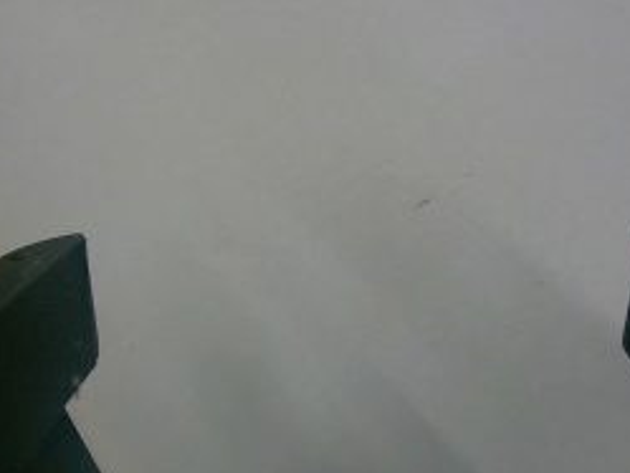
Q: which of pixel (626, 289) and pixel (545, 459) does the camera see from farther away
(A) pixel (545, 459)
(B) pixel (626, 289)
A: (B)
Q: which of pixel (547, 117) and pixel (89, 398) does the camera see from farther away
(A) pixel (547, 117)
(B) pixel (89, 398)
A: (A)
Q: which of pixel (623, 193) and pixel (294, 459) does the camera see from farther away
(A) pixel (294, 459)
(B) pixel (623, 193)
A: (B)
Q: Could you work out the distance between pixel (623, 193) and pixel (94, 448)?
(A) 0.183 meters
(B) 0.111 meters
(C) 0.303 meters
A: (A)
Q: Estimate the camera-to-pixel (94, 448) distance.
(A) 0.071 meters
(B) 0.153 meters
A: (B)
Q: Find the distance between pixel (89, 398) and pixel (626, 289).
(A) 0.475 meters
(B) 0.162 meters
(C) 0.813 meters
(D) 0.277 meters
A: (B)
